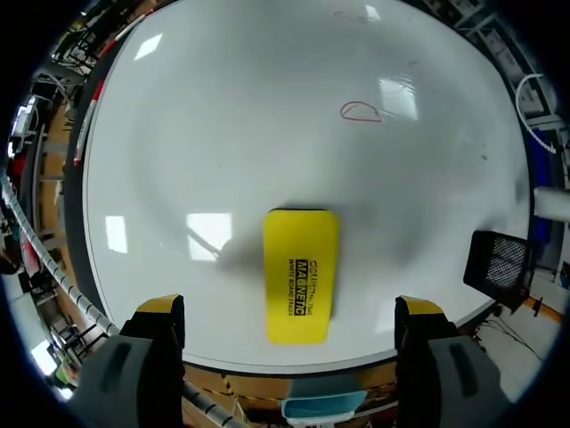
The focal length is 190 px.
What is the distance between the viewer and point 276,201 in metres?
0.14

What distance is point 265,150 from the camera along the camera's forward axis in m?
0.14

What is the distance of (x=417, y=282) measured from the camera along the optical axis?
0.505 feet

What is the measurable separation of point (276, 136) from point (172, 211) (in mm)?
111

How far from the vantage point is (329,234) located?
0.401 ft

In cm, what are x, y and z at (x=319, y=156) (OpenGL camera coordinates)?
(2.3, 4.9, -14.1)

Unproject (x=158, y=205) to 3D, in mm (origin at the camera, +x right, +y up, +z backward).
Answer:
(-122, 12, -143)

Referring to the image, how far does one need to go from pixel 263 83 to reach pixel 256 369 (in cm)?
29.6

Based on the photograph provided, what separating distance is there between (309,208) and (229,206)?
0.208 feet

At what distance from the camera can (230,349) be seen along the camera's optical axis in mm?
159

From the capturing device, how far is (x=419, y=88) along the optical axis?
133 mm

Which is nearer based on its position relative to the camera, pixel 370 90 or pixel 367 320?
pixel 370 90

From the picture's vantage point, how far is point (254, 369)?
0.16 meters

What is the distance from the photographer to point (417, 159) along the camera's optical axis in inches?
5.58

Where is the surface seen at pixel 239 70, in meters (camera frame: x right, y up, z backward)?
(-0.048, 0.138, -0.132)

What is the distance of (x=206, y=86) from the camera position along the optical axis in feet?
0.43

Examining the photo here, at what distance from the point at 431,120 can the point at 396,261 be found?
154mm

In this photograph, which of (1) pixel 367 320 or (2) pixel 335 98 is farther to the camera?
(1) pixel 367 320

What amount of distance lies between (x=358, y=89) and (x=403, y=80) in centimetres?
6.5

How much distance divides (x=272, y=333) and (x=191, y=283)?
0.09 metres
